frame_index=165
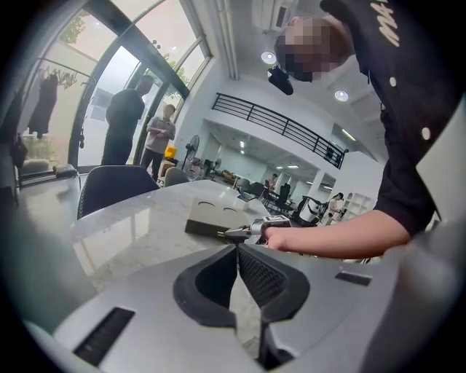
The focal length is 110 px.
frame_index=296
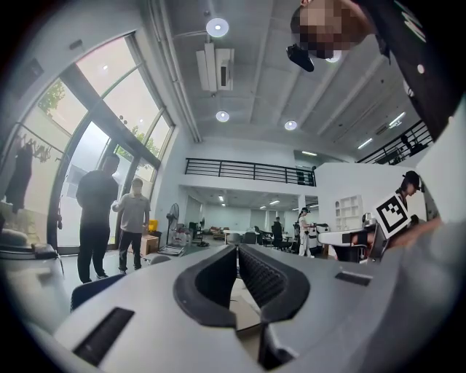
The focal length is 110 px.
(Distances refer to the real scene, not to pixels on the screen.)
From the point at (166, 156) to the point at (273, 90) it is 16 feet.
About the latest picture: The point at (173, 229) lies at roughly 9 feet from the camera.
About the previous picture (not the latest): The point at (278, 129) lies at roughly 12 feet from the camera.
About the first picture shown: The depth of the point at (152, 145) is 5 feet.
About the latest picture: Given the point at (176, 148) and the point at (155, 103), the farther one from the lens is the point at (176, 148).
